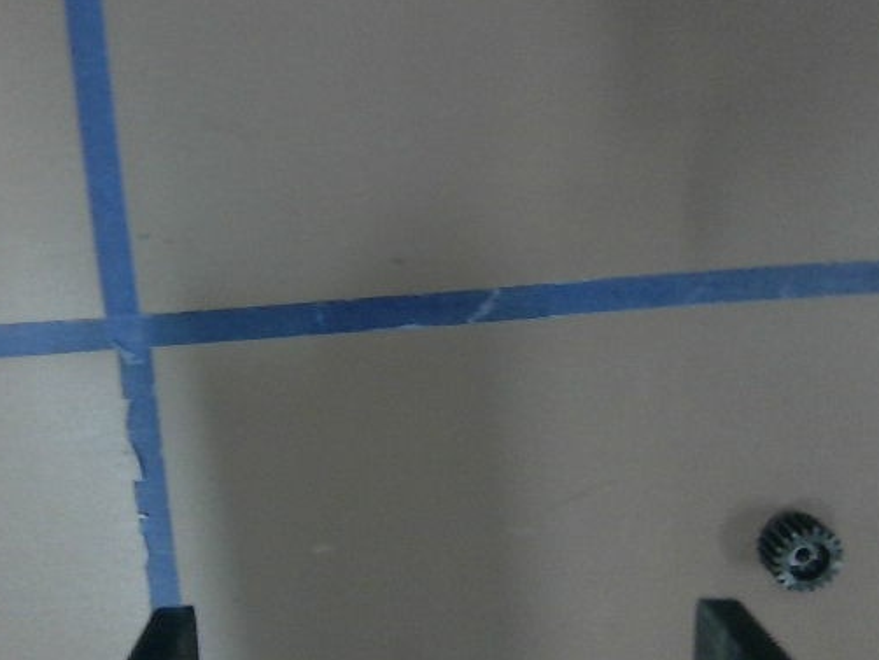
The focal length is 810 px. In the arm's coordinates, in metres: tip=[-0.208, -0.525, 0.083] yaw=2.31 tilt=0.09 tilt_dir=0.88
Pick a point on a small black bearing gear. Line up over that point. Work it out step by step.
Small black bearing gear: at (799, 548)
Spot straight below the gripper: (416, 459)
Gap right in the image ≈ 0.118 m
Gap up in the image ≈ -0.031 m
Image right, in the arm's axes = (cos(yaw), sin(yaw)) = (cos(2.31), sin(2.31)) = (-0.674, 0.739)
Image up, in the arm's axes = (-sin(yaw), cos(yaw)) = (-0.739, -0.674)
Move = gap right × image right + gap up × image up = 0.118 × (-0.674, 0.739) + (-0.031) × (-0.739, -0.674) = (-0.057, 0.108) m
New position = tip + move = (-0.208, -0.525) + (-0.057, 0.108) = (-0.265, -0.417) m
Length of the move = √((-0.057)² + 0.108²) = 0.122 m
Lined up before the move (within 0.02 m)? 0.122 ≥ 0.02, so no
